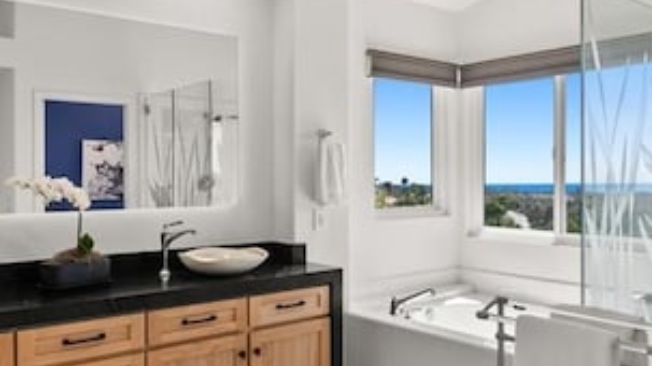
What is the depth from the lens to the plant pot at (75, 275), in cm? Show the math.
Opposite edges: (41, 278), (110, 269)
True span parallel to the image plane ≈ 28.7 cm
Span in pixels = √((110 − 41)² + (278 − 269)²) = 70 px
Focal length ≈ 680 px
Depth = focal length × true span / span in pixels = 680 × 28.7 / 70 = 278.8 cm
